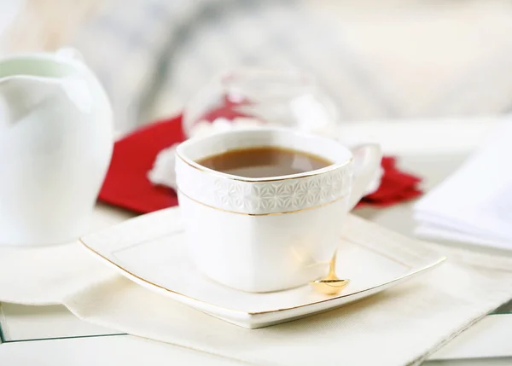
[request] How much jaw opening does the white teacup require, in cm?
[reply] 8.9 cm
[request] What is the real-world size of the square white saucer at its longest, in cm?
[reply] 17.3 cm
